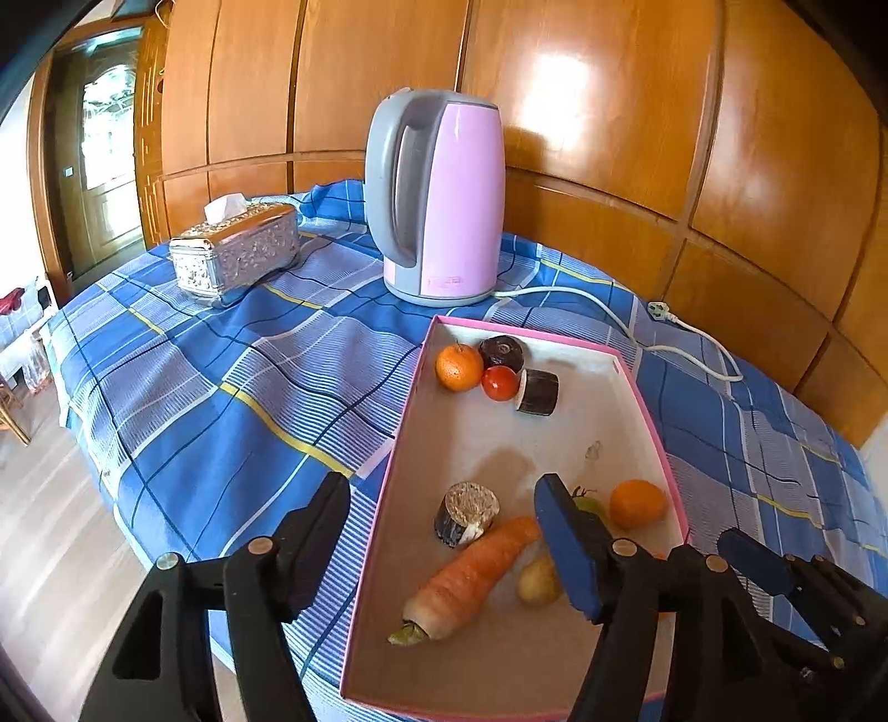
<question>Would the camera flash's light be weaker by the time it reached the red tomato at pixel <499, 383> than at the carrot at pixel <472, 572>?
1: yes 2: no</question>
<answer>1</answer>
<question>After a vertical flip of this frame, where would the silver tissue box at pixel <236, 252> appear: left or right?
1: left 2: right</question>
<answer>1</answer>
